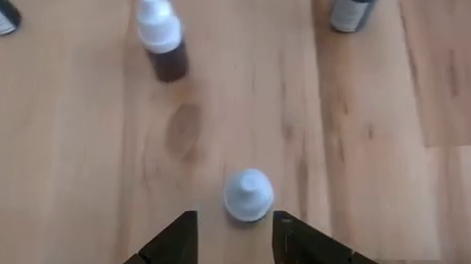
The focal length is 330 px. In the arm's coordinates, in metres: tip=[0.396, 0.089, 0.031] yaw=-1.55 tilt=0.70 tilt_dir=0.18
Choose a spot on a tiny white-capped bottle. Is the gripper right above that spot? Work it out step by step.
Tiny white-capped bottle: at (247, 195)
Going straight down, the gripper lands at: (242, 237)
Offset right in the image ≈ 0.003 m
Offset up in the image ≈ 0.008 m
Image right, in the arm's axes = (cos(yaw), sin(yaw)) = (cos(-1.55), sin(-1.55)) = (0.021, -1.000)
Image up, in the arm's axes = (-sin(yaw), cos(yaw)) = (1.000, 0.021)
Move = offset right × image right + offset up × image up = 0.003 × (0.021, -1.000) + 0.008 × (1.000, 0.021) = (0.008, -0.003) m
Target = tip + move = (0.396, 0.089) + (0.008, -0.003) = (0.404, 0.086) m
Distance to move = √(0.008² + (-0.003)²) = 0.009 m
Lined up (within 0.02 m)? 0.009 < 0.02, so yes
